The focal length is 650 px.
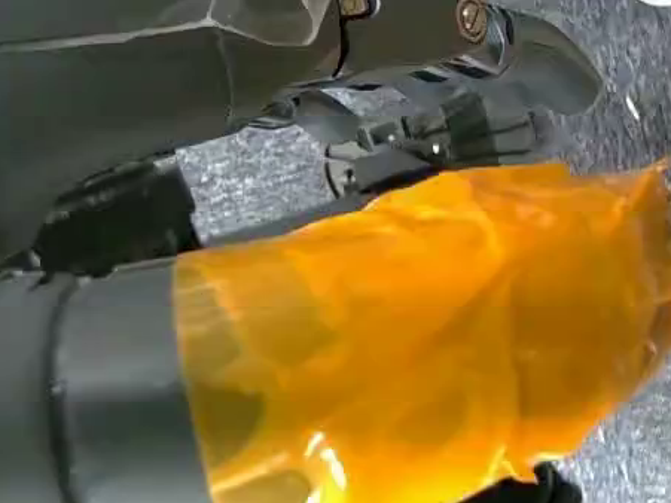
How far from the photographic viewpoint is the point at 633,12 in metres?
0.503

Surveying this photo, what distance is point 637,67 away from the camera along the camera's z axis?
516 mm

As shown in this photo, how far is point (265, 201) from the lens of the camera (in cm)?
71.3

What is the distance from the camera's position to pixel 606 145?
0.547 meters

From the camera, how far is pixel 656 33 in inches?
19.73

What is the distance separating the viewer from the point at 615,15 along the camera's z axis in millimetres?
510

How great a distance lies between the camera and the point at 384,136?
606 mm

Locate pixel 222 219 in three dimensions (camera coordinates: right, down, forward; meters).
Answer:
(-0.122, -0.035, 0.743)

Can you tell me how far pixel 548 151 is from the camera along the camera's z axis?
571 millimetres

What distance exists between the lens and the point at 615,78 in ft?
1.725
